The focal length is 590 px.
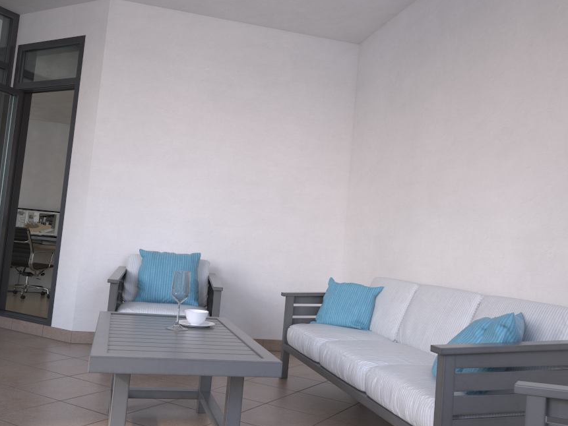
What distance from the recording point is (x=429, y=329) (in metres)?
3.26

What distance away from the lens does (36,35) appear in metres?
5.36

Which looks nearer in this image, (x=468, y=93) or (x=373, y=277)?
(x=468, y=93)

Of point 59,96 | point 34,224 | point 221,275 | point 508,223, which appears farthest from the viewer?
point 34,224

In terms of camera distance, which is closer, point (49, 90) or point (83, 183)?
point (83, 183)

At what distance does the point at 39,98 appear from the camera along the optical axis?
768 centimetres

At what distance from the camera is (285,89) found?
5322mm

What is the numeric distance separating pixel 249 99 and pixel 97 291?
6.90 ft

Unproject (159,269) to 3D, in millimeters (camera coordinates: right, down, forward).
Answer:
(-955, 434, 4517)

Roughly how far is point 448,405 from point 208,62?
12.5 feet

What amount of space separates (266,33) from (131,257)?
2329 millimetres

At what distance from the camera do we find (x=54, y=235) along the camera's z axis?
9.14 metres

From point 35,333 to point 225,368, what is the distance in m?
3.36

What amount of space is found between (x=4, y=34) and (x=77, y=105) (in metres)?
1.19

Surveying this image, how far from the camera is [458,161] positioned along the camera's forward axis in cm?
369

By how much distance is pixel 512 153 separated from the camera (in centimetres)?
318

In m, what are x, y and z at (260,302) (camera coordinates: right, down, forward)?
(-0.21, 0.79, 5.19)

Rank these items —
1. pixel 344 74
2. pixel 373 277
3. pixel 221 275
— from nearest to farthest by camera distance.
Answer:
pixel 373 277 < pixel 221 275 < pixel 344 74

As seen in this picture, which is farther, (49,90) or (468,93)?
(49,90)

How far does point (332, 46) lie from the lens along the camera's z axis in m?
5.46

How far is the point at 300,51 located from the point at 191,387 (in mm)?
3179

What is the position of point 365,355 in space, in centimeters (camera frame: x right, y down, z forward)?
(42, 73, 302)

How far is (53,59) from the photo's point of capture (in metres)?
5.25
